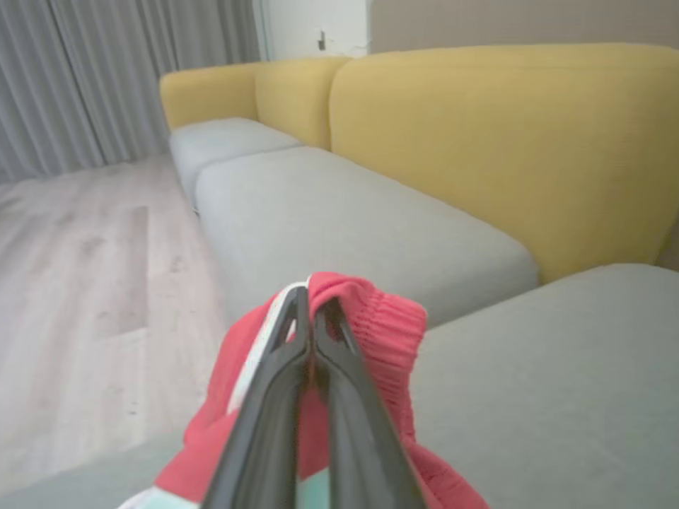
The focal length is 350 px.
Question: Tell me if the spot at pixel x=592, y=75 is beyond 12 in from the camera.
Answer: Yes

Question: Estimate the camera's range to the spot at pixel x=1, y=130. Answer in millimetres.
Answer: 2541

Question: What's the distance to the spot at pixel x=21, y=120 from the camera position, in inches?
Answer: 102

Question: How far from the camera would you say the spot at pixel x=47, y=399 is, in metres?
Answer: 0.80

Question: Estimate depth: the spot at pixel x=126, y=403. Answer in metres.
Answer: 0.80

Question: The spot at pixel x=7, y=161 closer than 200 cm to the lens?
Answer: No

